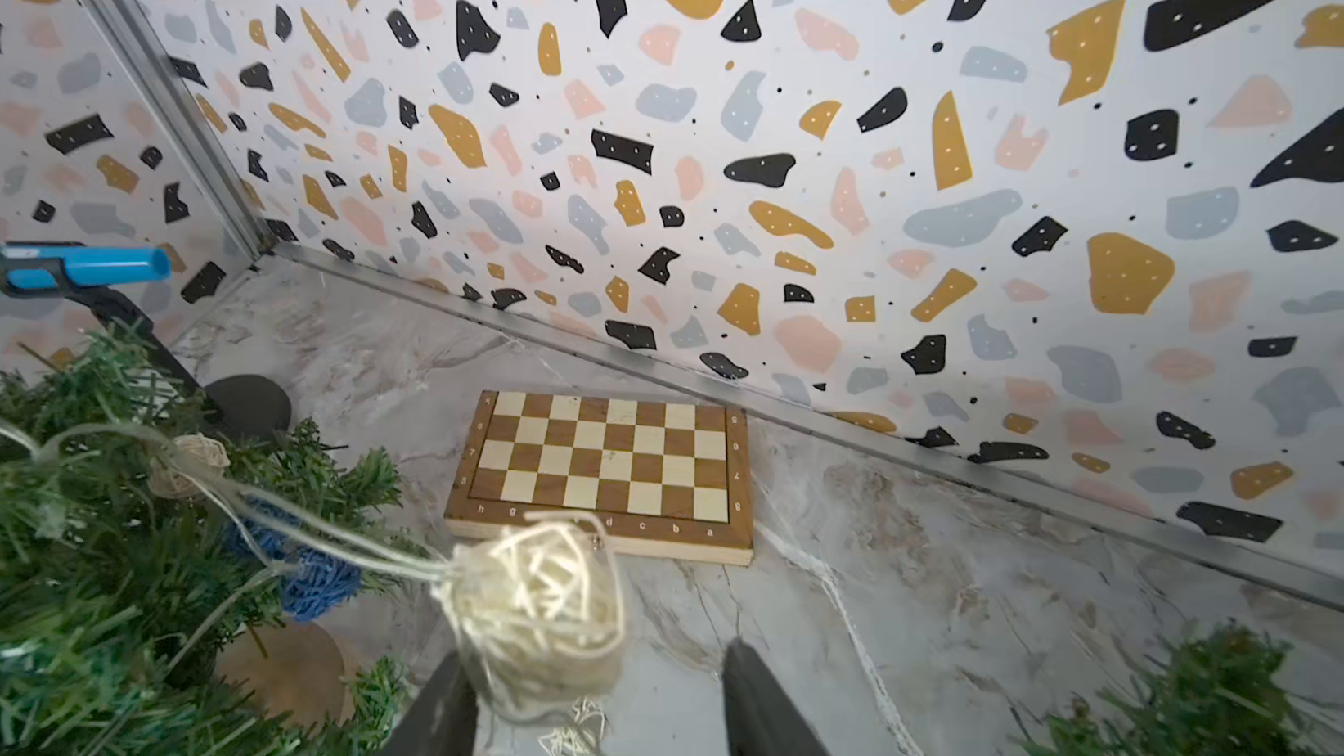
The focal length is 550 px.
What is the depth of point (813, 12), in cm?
32.5
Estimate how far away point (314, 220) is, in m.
0.684
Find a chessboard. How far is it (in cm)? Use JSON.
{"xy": [648, 463], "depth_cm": 45.3}
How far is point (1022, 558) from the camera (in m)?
0.422
